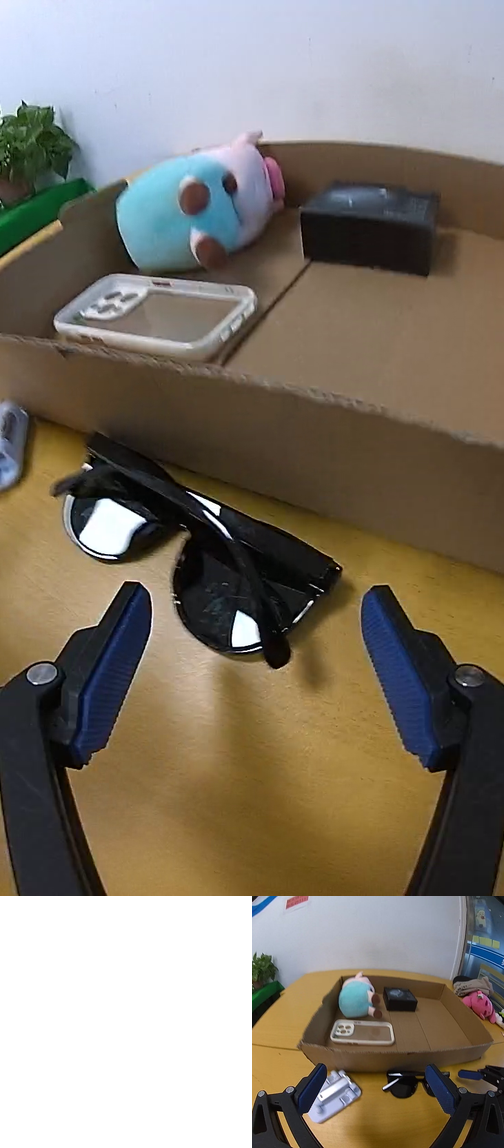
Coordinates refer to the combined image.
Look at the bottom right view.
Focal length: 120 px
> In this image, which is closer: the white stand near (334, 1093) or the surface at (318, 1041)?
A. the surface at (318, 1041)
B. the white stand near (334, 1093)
B.
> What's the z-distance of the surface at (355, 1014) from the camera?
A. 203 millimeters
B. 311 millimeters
B.
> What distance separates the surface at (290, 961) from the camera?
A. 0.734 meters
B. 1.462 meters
A.
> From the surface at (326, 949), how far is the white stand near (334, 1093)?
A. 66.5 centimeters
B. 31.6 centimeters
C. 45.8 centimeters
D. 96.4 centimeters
D.
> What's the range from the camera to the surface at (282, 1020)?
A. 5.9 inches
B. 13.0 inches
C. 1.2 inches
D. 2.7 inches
B.
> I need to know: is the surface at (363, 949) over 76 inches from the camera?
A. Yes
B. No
B.
